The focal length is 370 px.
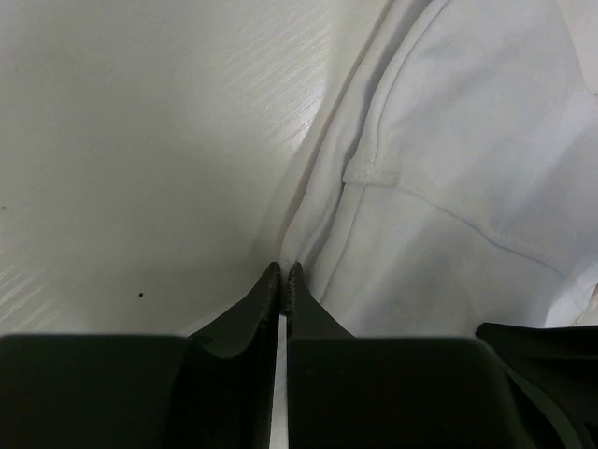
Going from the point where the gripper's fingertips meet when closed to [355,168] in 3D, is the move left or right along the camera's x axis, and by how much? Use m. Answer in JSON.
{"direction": "right", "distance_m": 0.030}

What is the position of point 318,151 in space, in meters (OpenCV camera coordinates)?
(0.007, -0.030, 0.144)

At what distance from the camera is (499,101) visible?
0.633 feet

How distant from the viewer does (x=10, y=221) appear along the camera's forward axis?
99 mm

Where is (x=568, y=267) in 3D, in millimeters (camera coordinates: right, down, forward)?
(199, 29, 268)

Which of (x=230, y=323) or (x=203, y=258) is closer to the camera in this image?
(x=230, y=323)

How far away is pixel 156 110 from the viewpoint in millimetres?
109

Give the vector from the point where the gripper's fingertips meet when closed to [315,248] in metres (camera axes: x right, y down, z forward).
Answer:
(0.013, -0.008, 0.009)

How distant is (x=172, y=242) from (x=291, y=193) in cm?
4.7

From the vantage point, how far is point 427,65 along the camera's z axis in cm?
15.8

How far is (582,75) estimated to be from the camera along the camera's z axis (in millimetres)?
219

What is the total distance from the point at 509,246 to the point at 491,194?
45mm

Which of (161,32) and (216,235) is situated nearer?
(161,32)

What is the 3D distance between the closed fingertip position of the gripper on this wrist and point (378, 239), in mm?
52

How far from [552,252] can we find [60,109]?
0.294 meters

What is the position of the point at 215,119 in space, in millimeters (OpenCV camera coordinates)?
(-27, -35, 119)

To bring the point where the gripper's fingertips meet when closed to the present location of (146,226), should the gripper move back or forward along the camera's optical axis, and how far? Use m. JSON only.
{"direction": "back", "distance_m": 0.032}

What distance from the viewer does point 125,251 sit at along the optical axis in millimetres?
117

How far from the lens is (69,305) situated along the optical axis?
0.371 ft

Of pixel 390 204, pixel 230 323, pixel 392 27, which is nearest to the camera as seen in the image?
pixel 230 323

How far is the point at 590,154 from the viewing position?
0.241 meters

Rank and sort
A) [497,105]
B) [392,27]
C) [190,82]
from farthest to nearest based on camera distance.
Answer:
[497,105] > [392,27] > [190,82]

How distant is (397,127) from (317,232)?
5.8cm

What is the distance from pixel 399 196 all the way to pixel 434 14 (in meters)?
0.078

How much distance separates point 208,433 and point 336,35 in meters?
0.132

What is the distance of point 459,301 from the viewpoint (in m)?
0.224

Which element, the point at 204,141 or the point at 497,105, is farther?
the point at 497,105
